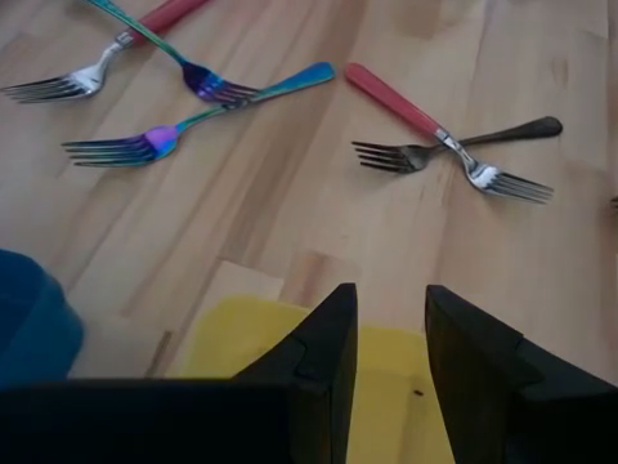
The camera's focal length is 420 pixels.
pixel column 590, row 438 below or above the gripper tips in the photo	below
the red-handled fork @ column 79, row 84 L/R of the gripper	left
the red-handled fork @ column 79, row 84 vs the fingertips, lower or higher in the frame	higher
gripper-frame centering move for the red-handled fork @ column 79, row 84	left 0.218 meters, up 0.056 meters
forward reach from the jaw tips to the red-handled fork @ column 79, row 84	0.222 meters
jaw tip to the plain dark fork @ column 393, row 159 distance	0.227 meters
